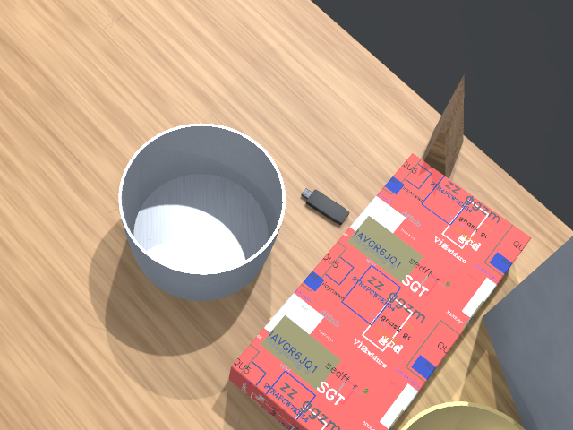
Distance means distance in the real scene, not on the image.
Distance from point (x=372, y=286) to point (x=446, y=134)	13.8 cm
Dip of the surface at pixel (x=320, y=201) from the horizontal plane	0 degrees
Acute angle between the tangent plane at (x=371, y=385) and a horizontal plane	0 degrees
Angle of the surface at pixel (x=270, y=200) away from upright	4 degrees
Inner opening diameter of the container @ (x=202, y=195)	12.2 cm
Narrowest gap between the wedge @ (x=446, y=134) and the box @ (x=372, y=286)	0.8 cm
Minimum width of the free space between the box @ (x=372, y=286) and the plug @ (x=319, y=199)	1.1 cm
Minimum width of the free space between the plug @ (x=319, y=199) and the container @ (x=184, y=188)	3.4 cm
